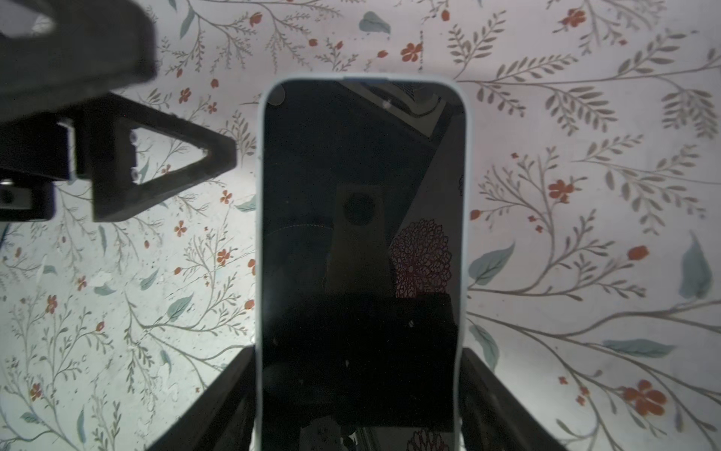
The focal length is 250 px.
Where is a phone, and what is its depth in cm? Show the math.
Pixel: (344, 326)
Endpoints: (257, 262), (464, 265)
Span in pixels = √((464 − 257)² + (265 − 262)²) = 207 px
Real span ≈ 7.1 cm
Distance = focal length × real span / span in pixels = 250 × 7.1 / 207 = 8.6 cm
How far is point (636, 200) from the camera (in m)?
0.142
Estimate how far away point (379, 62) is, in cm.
20.6
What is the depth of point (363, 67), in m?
0.210
